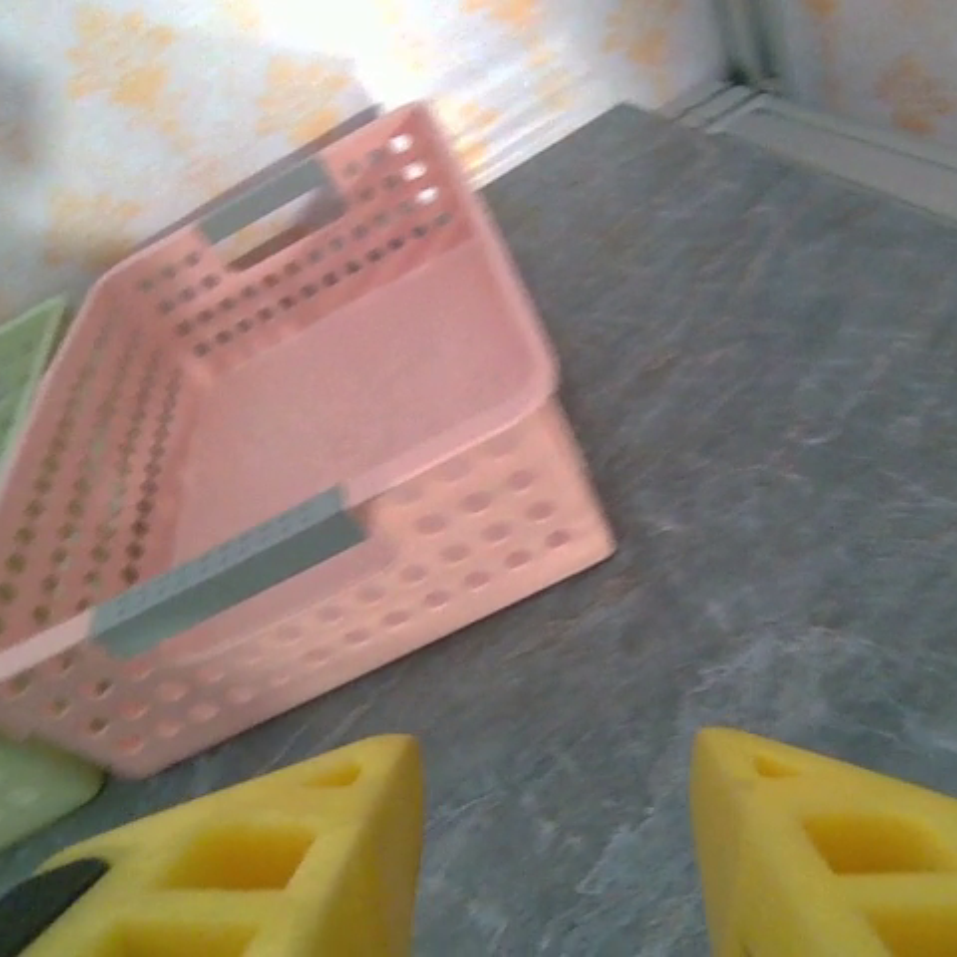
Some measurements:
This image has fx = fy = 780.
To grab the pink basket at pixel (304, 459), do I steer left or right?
left

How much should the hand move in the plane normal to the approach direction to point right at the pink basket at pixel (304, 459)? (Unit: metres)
left by 0.118, then down by 0.085

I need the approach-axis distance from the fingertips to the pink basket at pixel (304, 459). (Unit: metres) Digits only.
0.268

